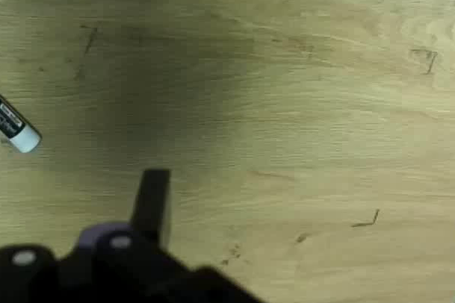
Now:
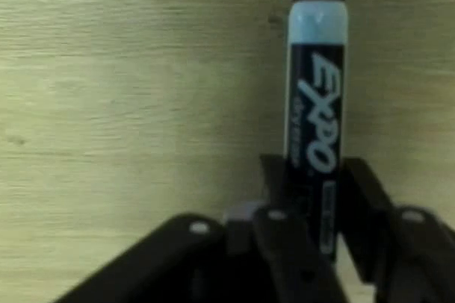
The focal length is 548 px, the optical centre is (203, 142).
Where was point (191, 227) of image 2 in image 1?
on the gripper
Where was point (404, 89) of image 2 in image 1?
[106, 184]
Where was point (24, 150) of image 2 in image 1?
out of view
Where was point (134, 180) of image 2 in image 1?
out of view
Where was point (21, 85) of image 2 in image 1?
out of view
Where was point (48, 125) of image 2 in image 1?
out of view
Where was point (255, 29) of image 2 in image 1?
out of view
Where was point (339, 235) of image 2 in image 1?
moved
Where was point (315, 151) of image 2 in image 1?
moved
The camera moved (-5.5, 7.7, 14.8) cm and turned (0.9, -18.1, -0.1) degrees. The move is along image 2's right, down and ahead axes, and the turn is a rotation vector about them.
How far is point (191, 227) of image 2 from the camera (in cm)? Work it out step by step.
Same point in image 1: it moves with the camera, so can't triangulate
Depth ≈ 11.9 cm
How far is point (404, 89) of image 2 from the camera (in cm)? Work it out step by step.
Same point in image 1: (106, 184)
Lens distortion: small
Corrected for the turn = (106, 184) rotated by (-0.9, 18.1, 0.1) degrees = (281, 192)
Shift in x = 281 - 404 = -123 px
Pixels from centre = 281 - 203 = 78 px
Depth = (focal length · move right - pixels from centre · move ahead) / shift = (548 · (-5.5) - 78 · 14.8) / (-123) = (-3014 - 1154.4) / (-123) = -4168.4 / (-123) = 33.9 cm
